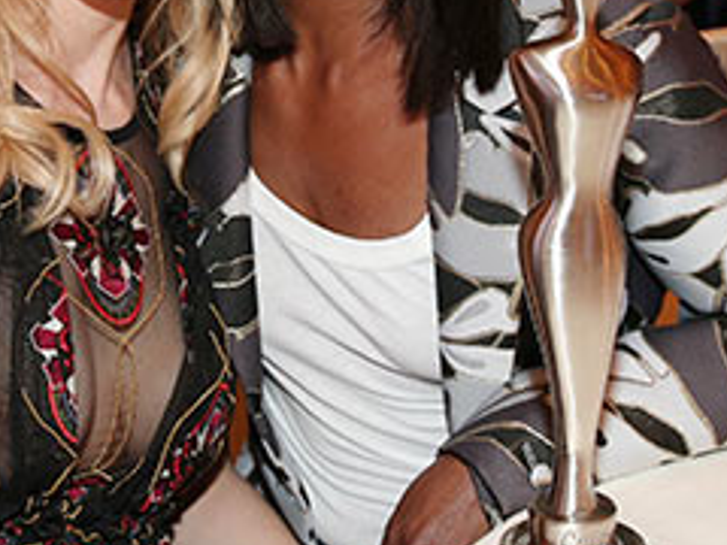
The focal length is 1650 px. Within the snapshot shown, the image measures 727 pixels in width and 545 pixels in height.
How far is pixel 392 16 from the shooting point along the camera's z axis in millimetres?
1767

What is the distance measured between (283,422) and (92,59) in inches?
20.1

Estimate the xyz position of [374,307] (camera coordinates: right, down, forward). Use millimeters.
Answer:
(10, 36, 1745)

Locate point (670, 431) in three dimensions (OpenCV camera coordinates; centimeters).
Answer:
(24, 12, 132)

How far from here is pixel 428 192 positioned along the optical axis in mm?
1706

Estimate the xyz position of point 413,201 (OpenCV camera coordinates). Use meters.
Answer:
(0.05, -0.07, 1.73)

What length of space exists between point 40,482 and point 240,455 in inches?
24.3

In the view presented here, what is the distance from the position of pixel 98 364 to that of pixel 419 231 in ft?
1.37

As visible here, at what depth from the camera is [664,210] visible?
4.91 ft

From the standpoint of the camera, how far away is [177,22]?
5.71 ft

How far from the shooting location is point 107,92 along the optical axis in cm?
160

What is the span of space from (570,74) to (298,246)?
83cm

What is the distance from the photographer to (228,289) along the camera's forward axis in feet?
5.76

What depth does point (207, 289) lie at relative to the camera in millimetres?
1612

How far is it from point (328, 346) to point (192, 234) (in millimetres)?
236

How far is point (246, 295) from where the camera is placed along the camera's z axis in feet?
5.78

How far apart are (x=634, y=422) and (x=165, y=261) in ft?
1.55

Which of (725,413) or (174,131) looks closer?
(725,413)

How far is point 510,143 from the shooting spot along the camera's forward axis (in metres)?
1.64

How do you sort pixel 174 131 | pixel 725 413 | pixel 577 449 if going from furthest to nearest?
pixel 174 131, pixel 725 413, pixel 577 449

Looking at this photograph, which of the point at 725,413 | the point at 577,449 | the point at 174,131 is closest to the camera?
the point at 577,449

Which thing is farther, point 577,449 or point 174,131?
point 174,131
